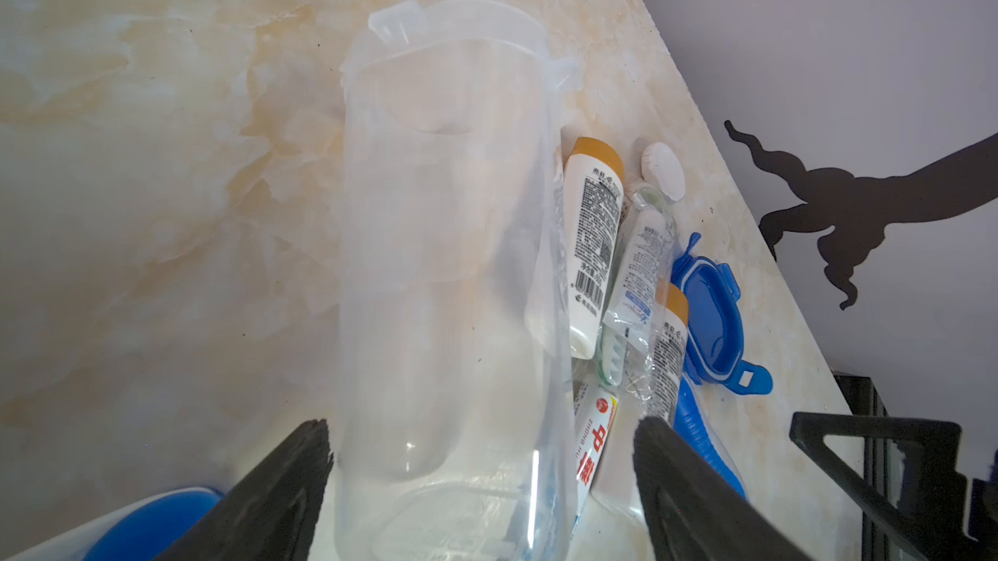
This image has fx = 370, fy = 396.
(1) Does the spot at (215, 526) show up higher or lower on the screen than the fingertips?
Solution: lower
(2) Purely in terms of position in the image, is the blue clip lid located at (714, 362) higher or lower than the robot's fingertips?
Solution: higher
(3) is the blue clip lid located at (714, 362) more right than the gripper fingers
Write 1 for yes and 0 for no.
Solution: 1
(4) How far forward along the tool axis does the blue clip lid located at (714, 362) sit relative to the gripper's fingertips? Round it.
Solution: ~15cm
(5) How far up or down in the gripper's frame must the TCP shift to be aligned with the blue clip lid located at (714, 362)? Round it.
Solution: 13cm down
